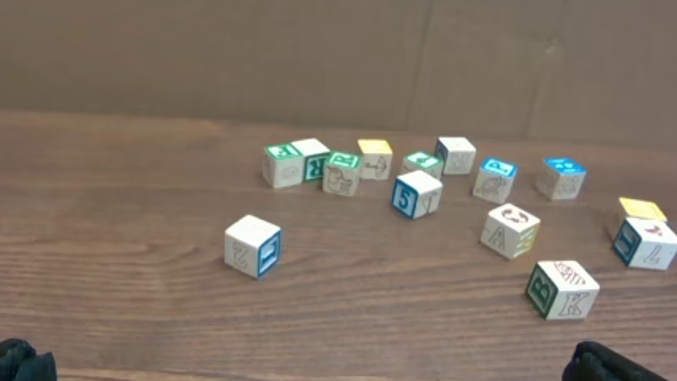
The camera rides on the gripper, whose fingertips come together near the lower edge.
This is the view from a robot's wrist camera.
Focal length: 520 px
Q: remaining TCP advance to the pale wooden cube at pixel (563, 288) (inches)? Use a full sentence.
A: The gripper's remaining advance to be level with the pale wooden cube at pixel (563, 288) is 8.2 inches.
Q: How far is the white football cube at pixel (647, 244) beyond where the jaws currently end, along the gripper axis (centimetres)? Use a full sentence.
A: Measured along the approach axis, the fingertips are short of the white football cube at pixel (647, 244) by 27.2 centimetres.
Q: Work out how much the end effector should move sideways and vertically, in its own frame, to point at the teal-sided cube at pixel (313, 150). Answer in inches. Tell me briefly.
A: It's 0.9 inches right and 4.3 inches down.
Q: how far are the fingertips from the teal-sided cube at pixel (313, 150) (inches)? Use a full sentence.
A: Distance from the claw tips to the teal-sided cube at pixel (313, 150) is estimated at 15.8 inches.
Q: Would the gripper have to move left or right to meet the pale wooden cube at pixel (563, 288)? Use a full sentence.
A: The lateral correction needed for the pale wooden cube at pixel (563, 288) is to the right.
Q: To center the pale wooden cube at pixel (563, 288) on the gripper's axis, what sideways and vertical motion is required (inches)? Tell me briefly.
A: It's 7.2 inches right and 5.4 inches down.
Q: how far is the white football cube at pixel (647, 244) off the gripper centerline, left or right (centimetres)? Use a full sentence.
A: To line the gripper up with the white football cube at pixel (647, 244), it needs to move 28.3 centimetres right.
